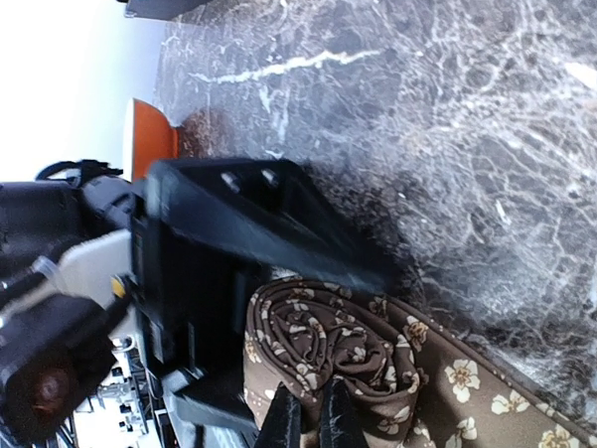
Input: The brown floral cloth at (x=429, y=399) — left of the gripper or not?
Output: nope
